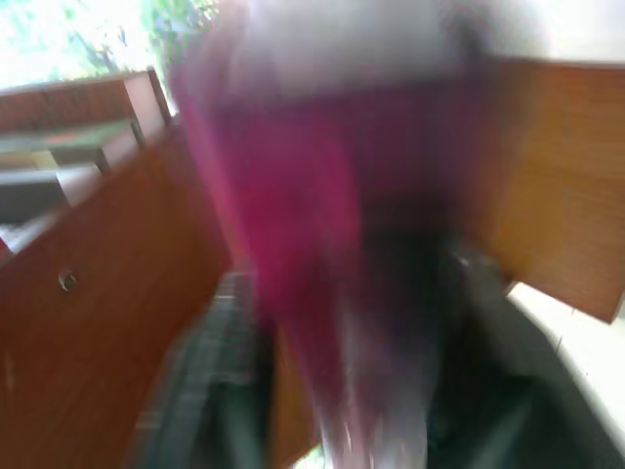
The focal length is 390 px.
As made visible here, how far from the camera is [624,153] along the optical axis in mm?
188

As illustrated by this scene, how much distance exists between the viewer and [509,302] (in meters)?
0.069

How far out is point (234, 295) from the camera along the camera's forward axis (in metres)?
0.071

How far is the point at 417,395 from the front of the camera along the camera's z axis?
0.258 feet

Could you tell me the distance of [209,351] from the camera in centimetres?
6.2
